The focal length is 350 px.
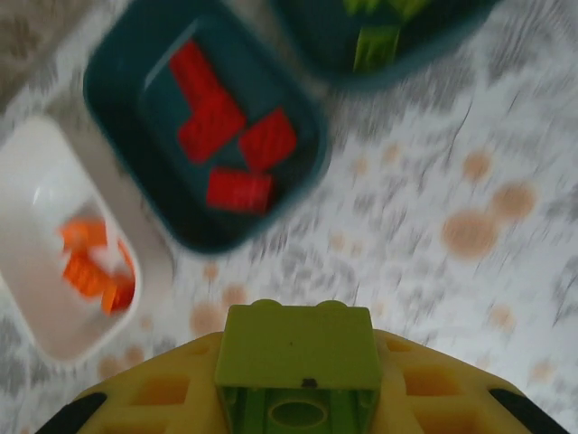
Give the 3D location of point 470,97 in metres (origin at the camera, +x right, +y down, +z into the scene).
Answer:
(0.144, -0.096, 0.282)

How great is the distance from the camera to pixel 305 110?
320 millimetres

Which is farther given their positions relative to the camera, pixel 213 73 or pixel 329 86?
pixel 213 73

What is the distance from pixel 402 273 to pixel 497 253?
74 millimetres

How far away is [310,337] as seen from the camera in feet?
0.221

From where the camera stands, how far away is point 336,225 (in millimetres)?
317

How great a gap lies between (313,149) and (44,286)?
0.338 meters

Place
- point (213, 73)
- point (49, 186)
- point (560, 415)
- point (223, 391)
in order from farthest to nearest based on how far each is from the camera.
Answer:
point (49, 186)
point (213, 73)
point (560, 415)
point (223, 391)

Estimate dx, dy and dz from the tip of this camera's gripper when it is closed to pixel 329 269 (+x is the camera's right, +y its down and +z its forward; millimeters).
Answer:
(33, 12, 225)

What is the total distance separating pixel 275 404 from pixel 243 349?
1.3 centimetres

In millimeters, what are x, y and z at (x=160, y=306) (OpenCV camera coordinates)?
(-143, 98, 382)

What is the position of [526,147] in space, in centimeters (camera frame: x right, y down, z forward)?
(18.0, -5.3, 26.8)

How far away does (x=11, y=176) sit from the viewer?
0.401 metres

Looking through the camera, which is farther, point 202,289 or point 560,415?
point 202,289

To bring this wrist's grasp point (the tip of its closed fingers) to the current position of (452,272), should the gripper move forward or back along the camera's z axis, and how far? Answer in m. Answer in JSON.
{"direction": "forward", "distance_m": 0.191}

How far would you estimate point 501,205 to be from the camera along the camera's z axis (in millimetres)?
273

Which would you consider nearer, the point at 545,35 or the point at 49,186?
the point at 545,35

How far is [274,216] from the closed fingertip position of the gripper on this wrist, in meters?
0.183

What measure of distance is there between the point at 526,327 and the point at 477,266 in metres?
0.056

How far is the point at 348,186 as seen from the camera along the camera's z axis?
12.37 inches

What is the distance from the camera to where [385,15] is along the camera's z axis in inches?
11.80

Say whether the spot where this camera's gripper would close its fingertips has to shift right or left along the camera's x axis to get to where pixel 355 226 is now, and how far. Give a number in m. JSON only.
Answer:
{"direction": "right", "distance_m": 0.055}

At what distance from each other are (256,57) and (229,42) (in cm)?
3.7

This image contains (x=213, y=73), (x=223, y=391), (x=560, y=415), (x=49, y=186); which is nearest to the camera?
(x=223, y=391)

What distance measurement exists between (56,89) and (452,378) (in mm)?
537

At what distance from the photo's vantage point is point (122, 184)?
0.385 m

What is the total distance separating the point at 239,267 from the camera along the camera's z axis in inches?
13.75
